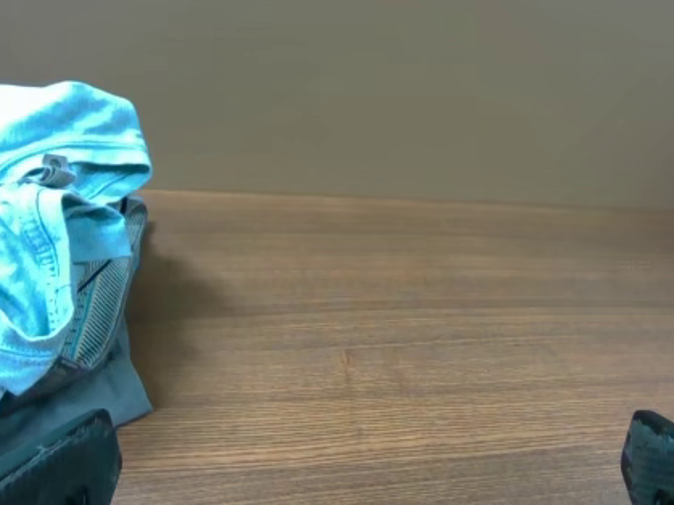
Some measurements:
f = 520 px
State whether the cloth at pixel (0, 164) appears left or right of the gripper.
=> Left.
How much more must the gripper move forward for its fingers to be level with the cloth at pixel (0, 164)? Roughly is fine.
=> 0.21 m.
